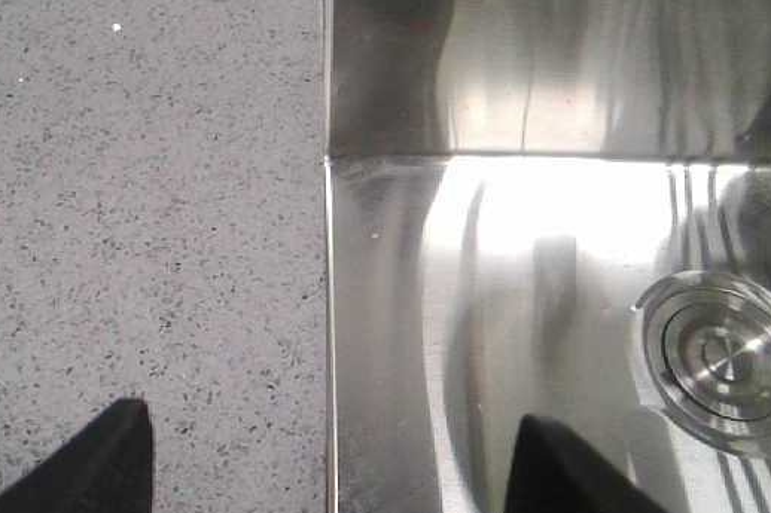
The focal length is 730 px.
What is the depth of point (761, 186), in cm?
59.7
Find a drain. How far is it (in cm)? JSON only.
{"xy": [716, 332], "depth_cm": 53.3}
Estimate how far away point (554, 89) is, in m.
0.543
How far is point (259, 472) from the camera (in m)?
0.256
